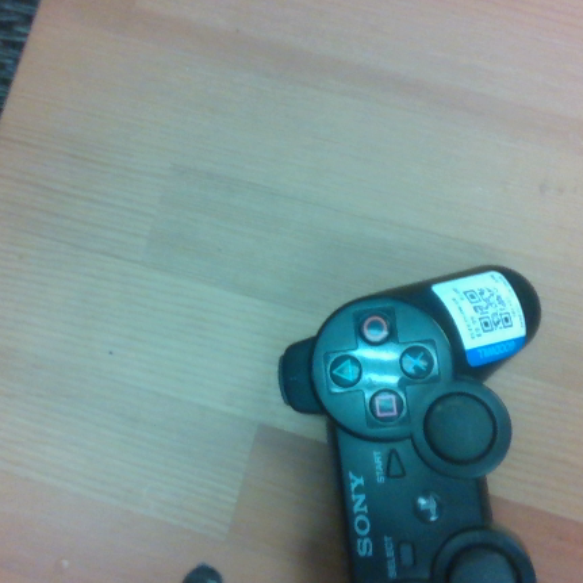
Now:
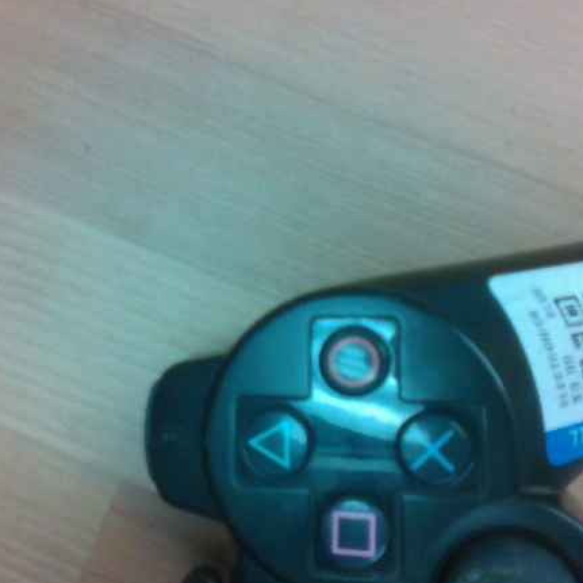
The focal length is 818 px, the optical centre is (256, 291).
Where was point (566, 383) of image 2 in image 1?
[472, 328]
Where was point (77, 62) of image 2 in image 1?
[209, 207]
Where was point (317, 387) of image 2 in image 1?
[360, 343]
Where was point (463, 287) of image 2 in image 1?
[421, 290]
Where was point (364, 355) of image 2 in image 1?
[380, 325]
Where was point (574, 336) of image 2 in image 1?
[474, 307]
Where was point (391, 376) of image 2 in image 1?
[393, 333]
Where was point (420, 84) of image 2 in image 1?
[388, 197]
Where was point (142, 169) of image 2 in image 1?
[249, 258]
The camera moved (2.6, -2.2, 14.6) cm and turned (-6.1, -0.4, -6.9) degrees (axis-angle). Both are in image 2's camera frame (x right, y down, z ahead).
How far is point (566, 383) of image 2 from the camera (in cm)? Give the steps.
In image 1: (472, 328)
Lens distortion: small
Corrected for the turn = (472, 328) rotated by (6.1, 0.4, 6.9) degrees = (477, 267)
Disparity in y = 267 - 383 = -116 px
Pixels from centre = 267 - 291 = -24 px
Depth = (focal length * move down - pixels from centre * move ahead) / disparity = (818 * (-2.2) - (-24) * 14.6) / (-116) = (-1799.6 - (-350.4)) / (-116) = -1449.2 / (-116) = 12.5 cm
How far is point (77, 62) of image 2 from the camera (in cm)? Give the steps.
In image 1: (209, 207)
Lens distortion: small
Corrected for the turn = (209, 207) rotated by (6.1, 0.4, 6.9) degrees = (230, 113)
Disparity in x = 230 - 77 = 153 px
Pixels from centre = 230 - 256 = -26 px
Depth = (focal length * move right - pixels from centre * move ahead) / disparity = (818 * 2.6 - (-26) * 14.6) / 153 = (2126.8 - (-379.6)) / 153 = 2506.4 / 153 = 16.4 cm
